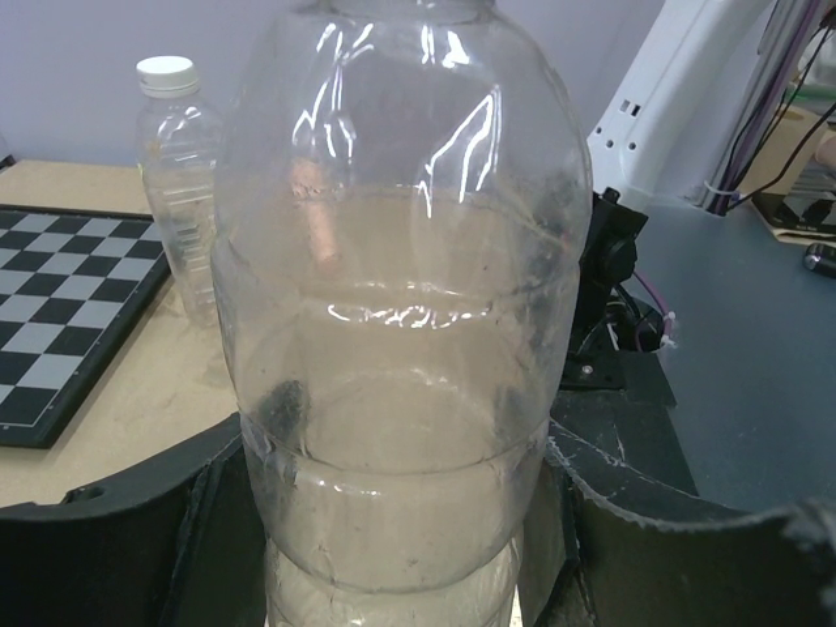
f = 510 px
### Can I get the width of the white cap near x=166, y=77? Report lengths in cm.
3.9 centimeters

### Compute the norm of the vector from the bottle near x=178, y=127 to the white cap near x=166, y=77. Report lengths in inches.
1.4 inches

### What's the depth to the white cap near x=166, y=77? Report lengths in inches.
14.1 inches

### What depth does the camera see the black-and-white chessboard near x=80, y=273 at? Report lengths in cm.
50.7 centimeters

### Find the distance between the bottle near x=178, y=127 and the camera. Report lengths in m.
0.377 meters

